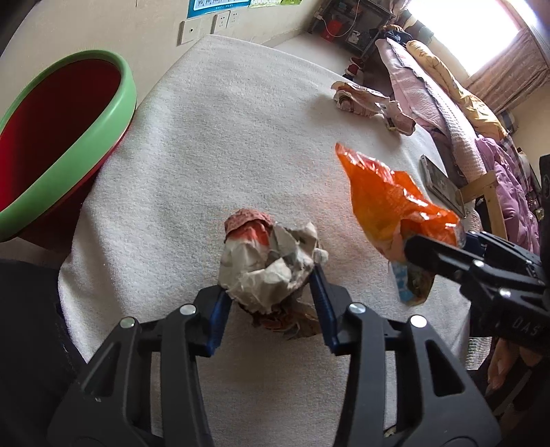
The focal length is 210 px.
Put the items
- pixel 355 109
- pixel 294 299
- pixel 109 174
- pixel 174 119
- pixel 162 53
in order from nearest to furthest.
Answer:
pixel 294 299, pixel 109 174, pixel 174 119, pixel 355 109, pixel 162 53

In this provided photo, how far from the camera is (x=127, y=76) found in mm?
130

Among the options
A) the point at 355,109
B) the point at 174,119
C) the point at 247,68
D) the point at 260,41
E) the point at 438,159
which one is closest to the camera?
the point at 174,119

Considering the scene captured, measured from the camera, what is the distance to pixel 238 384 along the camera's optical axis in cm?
10.9

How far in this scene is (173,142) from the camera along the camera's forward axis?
0.514 feet

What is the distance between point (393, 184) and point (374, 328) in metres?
0.100

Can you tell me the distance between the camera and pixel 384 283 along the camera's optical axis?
0.178m

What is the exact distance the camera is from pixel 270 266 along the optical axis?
0.084 m

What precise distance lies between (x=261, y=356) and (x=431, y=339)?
0.360 feet

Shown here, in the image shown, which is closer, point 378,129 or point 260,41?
point 378,129

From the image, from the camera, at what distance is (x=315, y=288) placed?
95 millimetres

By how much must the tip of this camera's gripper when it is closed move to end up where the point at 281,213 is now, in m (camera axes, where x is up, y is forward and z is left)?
(0.037, 0.036, -0.006)

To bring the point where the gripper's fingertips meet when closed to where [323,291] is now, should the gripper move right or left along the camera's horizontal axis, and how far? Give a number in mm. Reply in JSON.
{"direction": "right", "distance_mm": 23}

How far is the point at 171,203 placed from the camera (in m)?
0.139

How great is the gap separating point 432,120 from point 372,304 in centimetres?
53.5

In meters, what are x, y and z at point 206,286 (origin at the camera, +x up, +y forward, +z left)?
(-0.045, 0.129, 0.044)

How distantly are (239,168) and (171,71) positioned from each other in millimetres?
165

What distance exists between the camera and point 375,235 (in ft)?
0.434

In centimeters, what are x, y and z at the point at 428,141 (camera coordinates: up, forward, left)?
(17.0, 36.1, -34.8)

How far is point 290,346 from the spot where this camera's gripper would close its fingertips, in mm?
59

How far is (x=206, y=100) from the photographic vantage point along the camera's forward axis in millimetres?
185

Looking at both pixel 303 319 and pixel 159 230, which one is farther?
pixel 159 230

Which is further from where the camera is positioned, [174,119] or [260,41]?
[260,41]

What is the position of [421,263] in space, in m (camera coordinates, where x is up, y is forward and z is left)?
(-0.027, 0.098, -0.085)

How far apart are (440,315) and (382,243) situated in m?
0.198

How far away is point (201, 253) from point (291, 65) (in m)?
0.302

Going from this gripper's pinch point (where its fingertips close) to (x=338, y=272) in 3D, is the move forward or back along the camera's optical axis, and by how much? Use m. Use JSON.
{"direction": "forward", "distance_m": 0.034}
